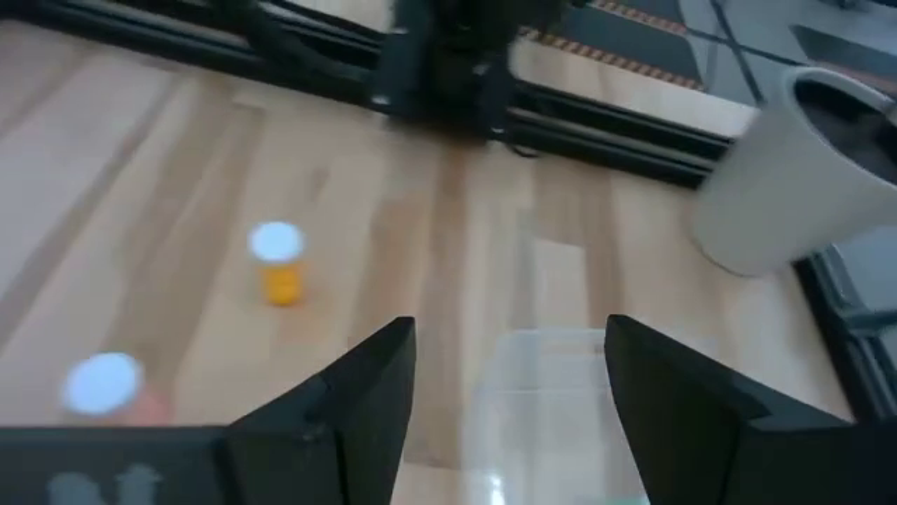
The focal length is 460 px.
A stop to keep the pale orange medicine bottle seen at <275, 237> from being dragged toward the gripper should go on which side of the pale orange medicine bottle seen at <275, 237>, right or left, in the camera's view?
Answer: right
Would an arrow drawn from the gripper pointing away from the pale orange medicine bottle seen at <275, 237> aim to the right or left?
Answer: right
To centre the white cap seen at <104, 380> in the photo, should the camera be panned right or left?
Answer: left
